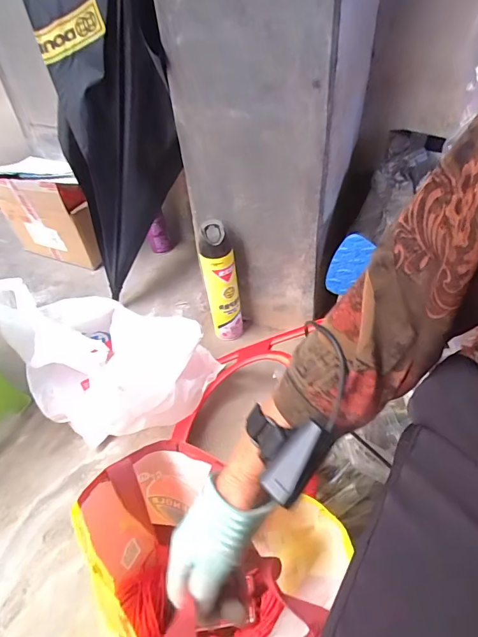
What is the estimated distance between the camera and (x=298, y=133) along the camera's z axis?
58.8 centimetres

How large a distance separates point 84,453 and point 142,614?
316mm

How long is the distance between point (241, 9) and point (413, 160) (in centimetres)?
38.2

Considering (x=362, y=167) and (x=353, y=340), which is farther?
(x=362, y=167)

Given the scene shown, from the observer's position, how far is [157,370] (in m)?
0.69

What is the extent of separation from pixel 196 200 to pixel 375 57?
15.39 inches

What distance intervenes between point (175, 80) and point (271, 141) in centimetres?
19.1

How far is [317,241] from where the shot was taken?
2.334 feet

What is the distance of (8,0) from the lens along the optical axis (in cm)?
87.1

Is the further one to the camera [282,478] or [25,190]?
[25,190]

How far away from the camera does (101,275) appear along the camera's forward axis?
3.671 ft

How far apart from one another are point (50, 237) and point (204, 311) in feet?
1.71

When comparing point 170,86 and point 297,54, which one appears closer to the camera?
point 297,54

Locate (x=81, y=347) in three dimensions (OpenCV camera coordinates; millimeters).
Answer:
(-233, 43, 590)

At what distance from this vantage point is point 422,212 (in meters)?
0.28

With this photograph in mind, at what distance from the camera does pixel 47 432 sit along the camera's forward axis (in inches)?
31.14

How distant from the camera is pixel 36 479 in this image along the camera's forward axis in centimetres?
72.8

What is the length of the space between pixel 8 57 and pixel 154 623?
129.1 cm

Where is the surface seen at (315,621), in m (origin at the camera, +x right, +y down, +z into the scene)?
(0.065, 0.258, 0.339)

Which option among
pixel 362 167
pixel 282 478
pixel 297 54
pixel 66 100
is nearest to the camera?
pixel 282 478

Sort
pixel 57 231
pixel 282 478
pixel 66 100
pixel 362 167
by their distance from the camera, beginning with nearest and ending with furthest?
pixel 282 478, pixel 66 100, pixel 362 167, pixel 57 231

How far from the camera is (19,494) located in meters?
0.71

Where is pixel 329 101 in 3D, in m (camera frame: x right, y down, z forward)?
(0.126, -0.300, 0.550)
